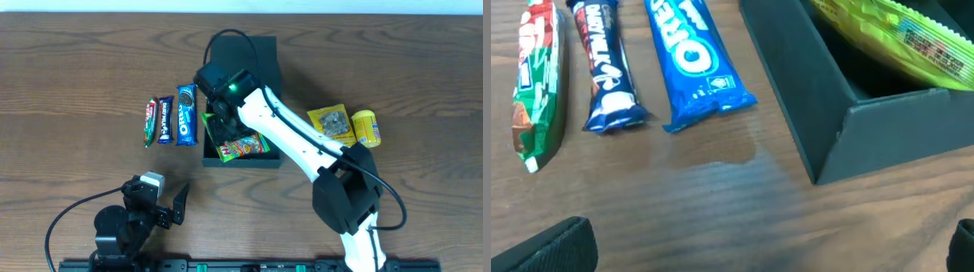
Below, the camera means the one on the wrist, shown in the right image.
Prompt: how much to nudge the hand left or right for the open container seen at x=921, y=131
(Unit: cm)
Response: right: 8.9 centimeters

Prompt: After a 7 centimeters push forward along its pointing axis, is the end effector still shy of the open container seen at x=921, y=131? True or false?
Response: true

